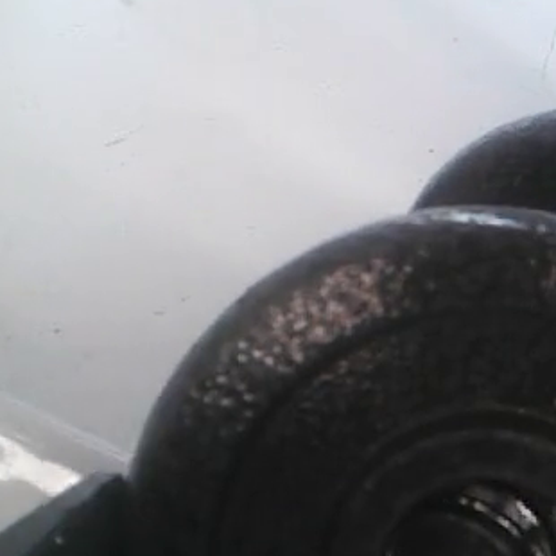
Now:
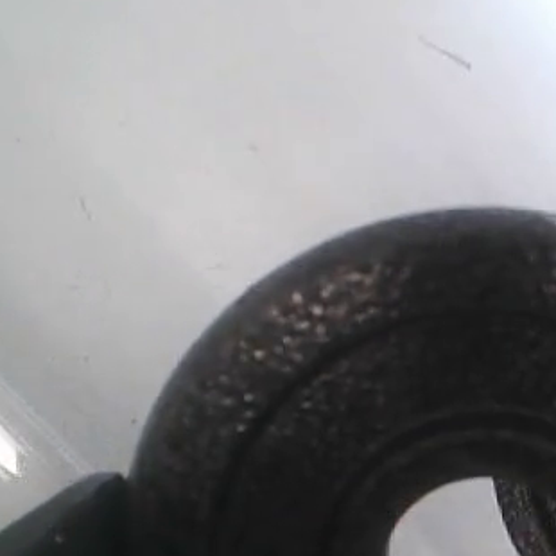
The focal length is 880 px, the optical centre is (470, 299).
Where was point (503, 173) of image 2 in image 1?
out of view
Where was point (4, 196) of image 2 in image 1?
out of view
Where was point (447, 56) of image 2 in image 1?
out of view
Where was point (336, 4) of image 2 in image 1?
out of view
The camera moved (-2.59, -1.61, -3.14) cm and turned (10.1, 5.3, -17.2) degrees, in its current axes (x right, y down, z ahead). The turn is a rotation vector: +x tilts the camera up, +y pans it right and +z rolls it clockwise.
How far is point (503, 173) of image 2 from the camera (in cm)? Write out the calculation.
Match in image 1: out of view, so can't triangulate
Depth by eye ≈ 40.0 cm
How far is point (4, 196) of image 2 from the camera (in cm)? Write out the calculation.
Match in image 1: out of view, so can't triangulate
Depth by eye ≈ 20.7 cm
